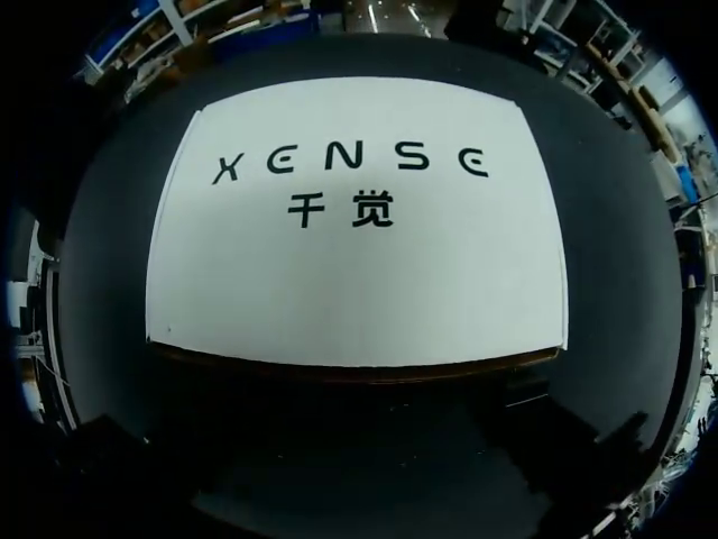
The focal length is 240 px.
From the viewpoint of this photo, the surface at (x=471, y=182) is 9.2 cm away.
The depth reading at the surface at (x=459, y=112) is 10.0 cm.
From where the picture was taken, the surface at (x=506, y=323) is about 8.0 cm away.
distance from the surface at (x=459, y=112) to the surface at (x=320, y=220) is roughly 9.7 cm
